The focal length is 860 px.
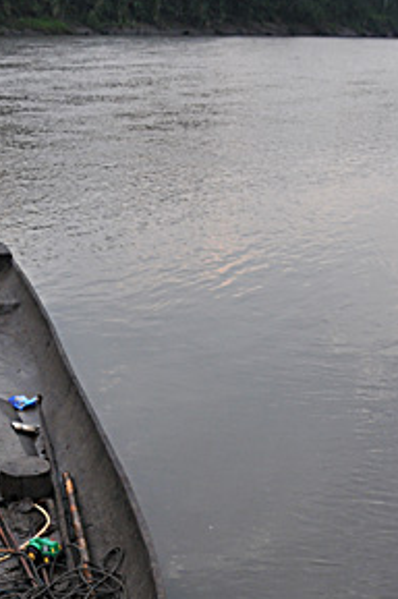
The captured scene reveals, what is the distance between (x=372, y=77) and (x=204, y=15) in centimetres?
4130

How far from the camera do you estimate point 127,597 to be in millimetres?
4485

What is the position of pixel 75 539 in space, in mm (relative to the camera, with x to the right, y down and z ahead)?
(-755, 1465, 5121)

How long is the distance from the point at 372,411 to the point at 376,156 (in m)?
15.0

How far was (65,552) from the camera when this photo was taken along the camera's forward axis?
5.04 meters

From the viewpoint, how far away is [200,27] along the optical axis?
84770 mm

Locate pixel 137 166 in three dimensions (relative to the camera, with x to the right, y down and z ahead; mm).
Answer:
(-1347, -2834, 19598)

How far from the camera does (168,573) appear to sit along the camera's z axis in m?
5.55

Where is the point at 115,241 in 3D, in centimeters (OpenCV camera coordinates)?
(-129, -86, 1356)

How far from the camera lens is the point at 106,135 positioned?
23740 millimetres

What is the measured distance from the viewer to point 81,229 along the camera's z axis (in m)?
14.3

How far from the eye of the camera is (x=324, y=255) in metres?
13.1

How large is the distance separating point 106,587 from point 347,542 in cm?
205

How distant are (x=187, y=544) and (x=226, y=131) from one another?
806 inches

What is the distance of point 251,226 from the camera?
48.3 ft

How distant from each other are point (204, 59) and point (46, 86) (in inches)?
843

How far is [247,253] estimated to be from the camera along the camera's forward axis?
1316 centimetres
